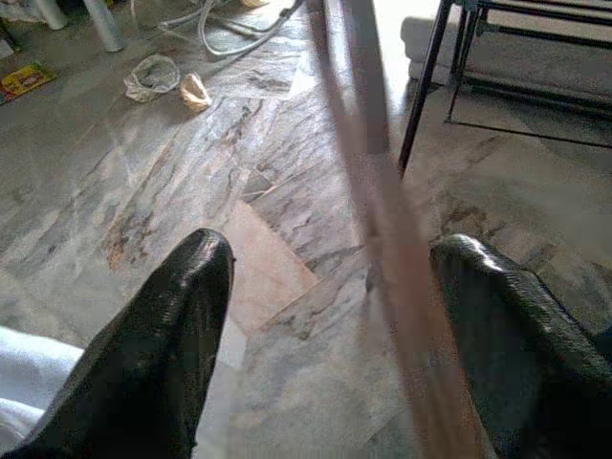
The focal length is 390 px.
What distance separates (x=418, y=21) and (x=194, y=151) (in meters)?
0.746

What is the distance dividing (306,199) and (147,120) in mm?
608

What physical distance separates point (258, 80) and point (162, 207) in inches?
22.62

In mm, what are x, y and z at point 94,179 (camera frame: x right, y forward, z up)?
(-592, 1077, 129)

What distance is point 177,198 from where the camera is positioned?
1.012 m

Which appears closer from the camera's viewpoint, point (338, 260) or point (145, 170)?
point (338, 260)

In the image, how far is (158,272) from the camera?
0.252 feet

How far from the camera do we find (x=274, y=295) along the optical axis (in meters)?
0.834

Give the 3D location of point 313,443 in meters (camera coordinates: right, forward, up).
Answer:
(0.011, 0.665, -0.373)

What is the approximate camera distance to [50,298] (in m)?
0.870

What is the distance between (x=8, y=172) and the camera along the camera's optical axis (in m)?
1.119

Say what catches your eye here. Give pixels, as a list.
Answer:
- pale pink hanger (383, 220)

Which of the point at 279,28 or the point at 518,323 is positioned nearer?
the point at 518,323

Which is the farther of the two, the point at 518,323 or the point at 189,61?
the point at 189,61

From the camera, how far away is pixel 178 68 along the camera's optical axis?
4.518 ft

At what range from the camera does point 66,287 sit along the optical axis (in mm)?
882

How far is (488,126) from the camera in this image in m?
1.092

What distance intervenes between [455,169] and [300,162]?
16.09 inches
